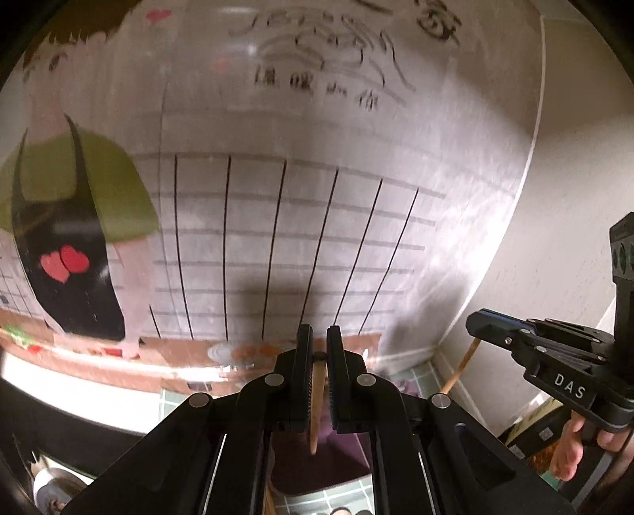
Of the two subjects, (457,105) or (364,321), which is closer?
(457,105)

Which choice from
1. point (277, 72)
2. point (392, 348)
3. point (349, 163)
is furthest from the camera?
point (392, 348)

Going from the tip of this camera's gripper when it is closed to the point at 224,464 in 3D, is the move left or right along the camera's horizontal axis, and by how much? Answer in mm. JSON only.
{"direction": "left", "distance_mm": 22}

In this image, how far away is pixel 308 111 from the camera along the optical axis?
0.147 meters

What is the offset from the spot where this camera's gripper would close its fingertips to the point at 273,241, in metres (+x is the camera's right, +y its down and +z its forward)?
(-0.037, -0.057, 0.070)

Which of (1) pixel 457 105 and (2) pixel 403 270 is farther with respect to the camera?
(2) pixel 403 270

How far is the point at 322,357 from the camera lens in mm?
113

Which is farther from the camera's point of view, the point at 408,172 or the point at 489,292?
the point at 489,292

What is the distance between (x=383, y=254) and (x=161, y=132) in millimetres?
223

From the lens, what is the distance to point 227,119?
5.34 inches

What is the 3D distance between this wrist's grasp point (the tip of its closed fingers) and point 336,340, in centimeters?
2.3

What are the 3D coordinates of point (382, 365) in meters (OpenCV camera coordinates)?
(0.103, 0.156, 0.359)

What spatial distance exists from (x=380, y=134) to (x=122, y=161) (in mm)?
202

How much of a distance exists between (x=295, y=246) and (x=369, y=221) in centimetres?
7.0

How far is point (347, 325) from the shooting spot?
28.7cm

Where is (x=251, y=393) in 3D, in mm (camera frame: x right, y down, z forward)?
(-22, 40, 69)

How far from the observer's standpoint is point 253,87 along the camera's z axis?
12.7 cm

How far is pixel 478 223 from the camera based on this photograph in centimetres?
25.1

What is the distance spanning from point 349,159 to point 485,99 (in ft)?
0.563

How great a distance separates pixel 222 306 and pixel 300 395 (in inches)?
6.84

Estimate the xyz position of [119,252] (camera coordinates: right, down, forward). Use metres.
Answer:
(-0.176, -0.013, 0.162)

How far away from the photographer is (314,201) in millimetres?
189

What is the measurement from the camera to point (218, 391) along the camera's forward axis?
282 millimetres

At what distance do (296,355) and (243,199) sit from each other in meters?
0.127

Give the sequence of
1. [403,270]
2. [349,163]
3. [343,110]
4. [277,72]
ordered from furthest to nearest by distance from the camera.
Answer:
[403,270] > [349,163] > [343,110] > [277,72]

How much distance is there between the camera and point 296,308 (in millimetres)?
249

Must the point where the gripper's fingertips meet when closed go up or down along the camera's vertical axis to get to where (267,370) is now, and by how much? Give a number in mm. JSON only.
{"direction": "down", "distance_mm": 101}
